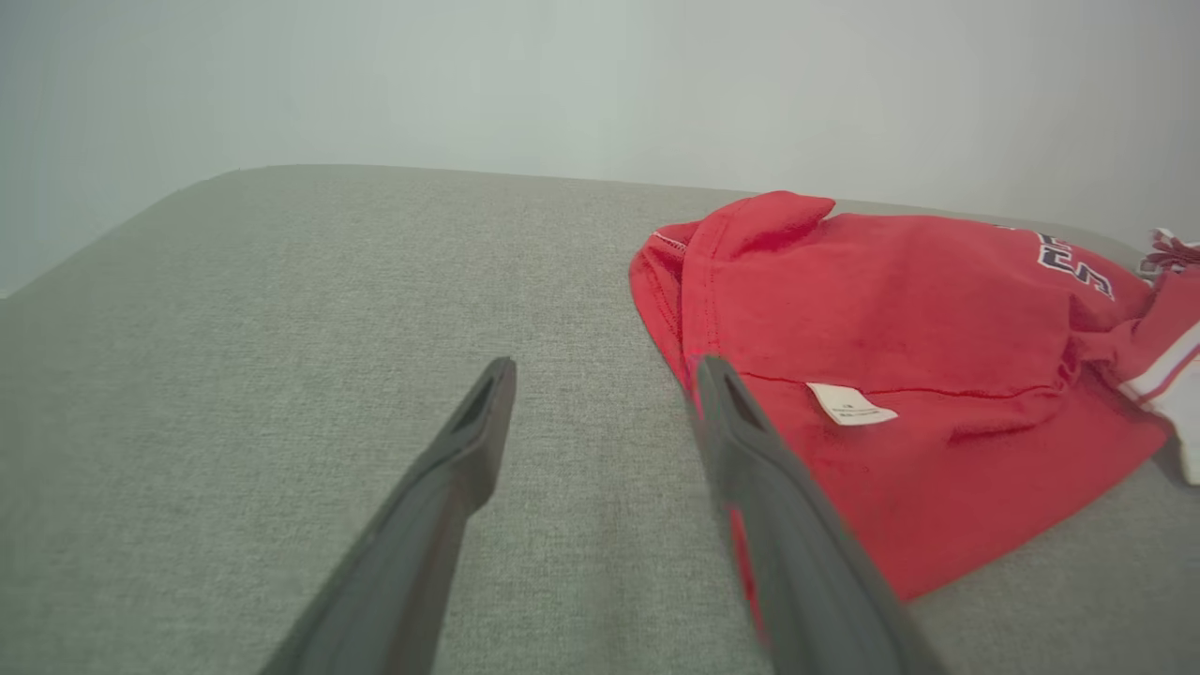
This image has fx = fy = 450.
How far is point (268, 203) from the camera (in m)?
0.33
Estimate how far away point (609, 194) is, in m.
0.40
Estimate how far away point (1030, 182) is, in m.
0.66
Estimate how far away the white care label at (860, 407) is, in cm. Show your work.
True size ~ 3.4 cm
Endpoints: (819, 403), (894, 411)
Size in pixels = sqrt((894 - 819)**2 + (411 - 403)**2) = 75 px
Distance from the camera = focal length * true size / size in pixels = 450 * 3.4 / 75 = 20.4 cm
